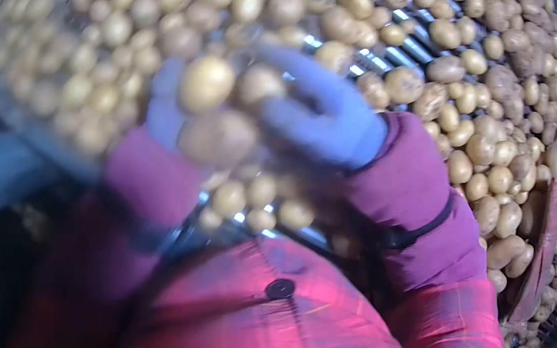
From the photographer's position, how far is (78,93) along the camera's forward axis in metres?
0.320

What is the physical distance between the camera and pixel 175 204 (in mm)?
277

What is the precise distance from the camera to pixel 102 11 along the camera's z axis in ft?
0.994

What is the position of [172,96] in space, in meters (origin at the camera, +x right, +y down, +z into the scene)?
(-0.093, -0.068, 0.257)

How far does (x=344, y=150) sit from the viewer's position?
0.802 feet

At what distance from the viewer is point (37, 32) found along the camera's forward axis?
0.966 feet

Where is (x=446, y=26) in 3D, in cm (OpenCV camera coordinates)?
(25.5, -20.3, 36.7)

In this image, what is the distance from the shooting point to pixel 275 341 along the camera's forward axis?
5.79 inches

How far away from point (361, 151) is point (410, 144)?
41mm

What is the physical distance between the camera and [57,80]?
311mm

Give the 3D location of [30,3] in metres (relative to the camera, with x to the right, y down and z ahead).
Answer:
(-0.342, -0.239, 0.281)

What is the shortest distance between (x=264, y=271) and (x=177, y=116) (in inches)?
6.06

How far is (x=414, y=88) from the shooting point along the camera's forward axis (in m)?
0.363

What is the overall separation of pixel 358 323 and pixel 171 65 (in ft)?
0.834

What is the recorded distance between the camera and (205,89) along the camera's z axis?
0.800 feet
